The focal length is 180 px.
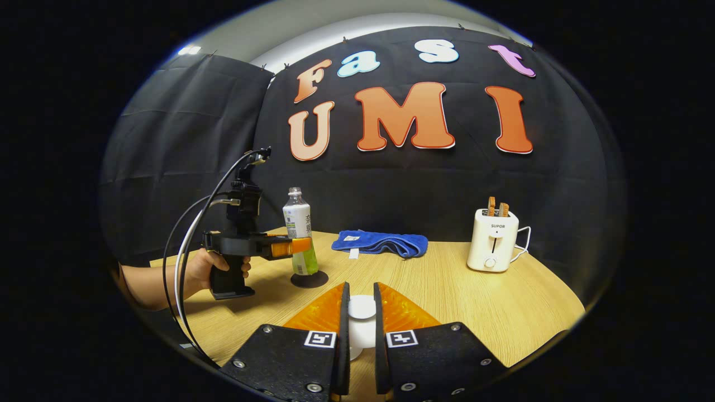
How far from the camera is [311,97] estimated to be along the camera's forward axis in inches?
28.53

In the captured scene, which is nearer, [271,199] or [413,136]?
[413,136]

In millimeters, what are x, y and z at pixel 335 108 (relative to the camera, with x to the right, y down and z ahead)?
(-101, -476, 666)

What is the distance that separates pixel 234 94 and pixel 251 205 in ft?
3.85

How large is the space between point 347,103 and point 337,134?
0.17 metres

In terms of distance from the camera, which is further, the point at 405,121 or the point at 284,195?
the point at 284,195

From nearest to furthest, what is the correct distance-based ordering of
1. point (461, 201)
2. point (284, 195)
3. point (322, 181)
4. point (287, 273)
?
point (287, 273), point (461, 201), point (322, 181), point (284, 195)

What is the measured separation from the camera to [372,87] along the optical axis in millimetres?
576

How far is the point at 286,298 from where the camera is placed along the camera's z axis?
0.29 m

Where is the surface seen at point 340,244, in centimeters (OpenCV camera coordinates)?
(-6.5, 15.5, 60.2)

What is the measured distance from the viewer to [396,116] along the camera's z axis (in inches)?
21.93

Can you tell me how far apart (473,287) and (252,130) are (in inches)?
53.88

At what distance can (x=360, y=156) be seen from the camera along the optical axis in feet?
2.15

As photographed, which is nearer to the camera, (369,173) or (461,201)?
(461,201)

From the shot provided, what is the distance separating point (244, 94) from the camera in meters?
0.80

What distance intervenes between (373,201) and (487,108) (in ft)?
1.88

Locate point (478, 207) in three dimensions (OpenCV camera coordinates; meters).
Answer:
(0.390, 0.010, 0.489)

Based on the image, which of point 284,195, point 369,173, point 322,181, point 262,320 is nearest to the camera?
point 262,320

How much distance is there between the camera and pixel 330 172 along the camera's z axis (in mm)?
723

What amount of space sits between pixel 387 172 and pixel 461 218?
1.024 ft

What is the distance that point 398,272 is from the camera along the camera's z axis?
405 millimetres

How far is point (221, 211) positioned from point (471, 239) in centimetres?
111.4

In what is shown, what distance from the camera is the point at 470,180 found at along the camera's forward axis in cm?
48.2
